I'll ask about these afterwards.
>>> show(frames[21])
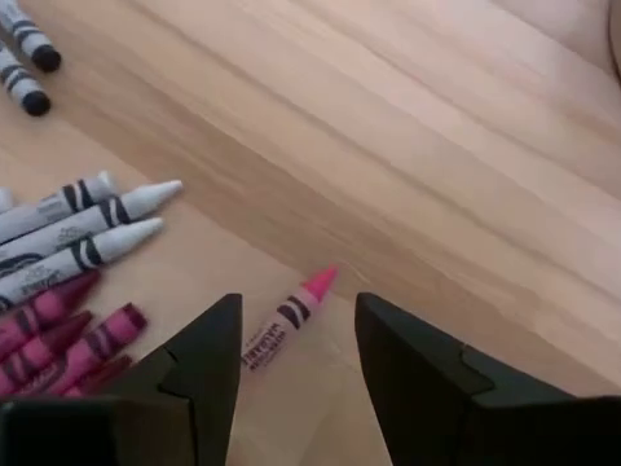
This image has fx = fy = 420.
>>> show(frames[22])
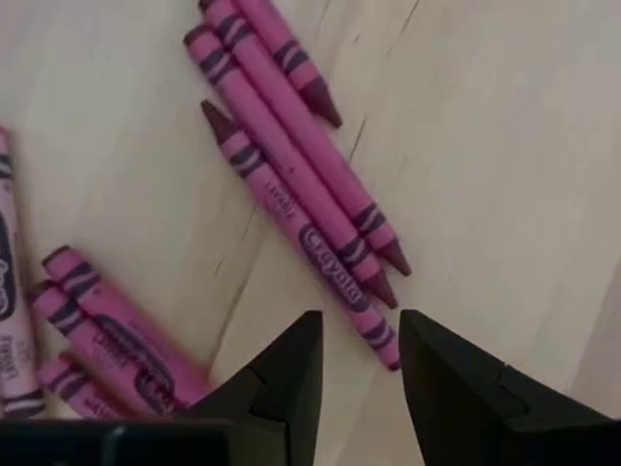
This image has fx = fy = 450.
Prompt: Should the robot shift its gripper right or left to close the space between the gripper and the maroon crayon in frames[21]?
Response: Left

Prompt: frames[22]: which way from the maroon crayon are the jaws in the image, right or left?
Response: Right

